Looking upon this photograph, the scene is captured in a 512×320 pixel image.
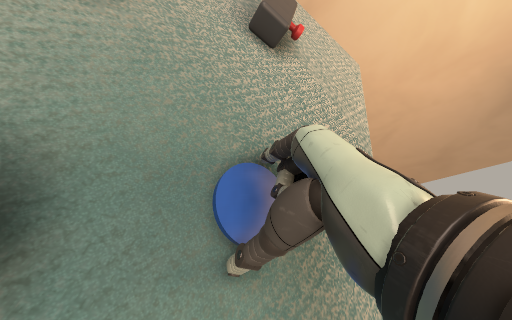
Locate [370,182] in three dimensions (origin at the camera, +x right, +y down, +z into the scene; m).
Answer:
(0.045, 0.009, 0.074)

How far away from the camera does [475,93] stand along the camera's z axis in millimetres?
1246

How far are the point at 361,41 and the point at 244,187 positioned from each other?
1.412 metres

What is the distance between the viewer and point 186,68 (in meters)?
0.222

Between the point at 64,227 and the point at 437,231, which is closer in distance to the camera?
the point at 437,231

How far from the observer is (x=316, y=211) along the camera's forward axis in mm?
93

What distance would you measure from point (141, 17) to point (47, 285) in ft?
0.845

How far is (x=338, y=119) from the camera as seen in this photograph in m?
0.385

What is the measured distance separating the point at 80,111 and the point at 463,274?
0.727ft

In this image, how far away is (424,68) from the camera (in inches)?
47.46

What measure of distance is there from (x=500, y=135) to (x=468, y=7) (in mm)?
1077

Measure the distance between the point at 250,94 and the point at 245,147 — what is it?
89mm

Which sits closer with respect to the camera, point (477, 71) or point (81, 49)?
point (81, 49)

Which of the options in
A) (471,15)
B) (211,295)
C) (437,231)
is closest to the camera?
(437,231)

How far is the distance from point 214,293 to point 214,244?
35 millimetres

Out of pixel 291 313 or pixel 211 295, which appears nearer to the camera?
pixel 211 295

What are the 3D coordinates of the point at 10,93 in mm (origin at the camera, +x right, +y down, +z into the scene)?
(-168, -45, 129)

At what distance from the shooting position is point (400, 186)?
2.79 inches

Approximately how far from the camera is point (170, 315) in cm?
12.9

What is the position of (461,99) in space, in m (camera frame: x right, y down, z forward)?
(1.408, -0.414, 1.295)

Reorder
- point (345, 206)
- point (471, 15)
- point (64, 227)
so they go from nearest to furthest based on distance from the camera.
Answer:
point (345, 206), point (64, 227), point (471, 15)

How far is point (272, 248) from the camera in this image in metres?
0.115

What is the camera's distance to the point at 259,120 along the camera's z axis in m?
0.255
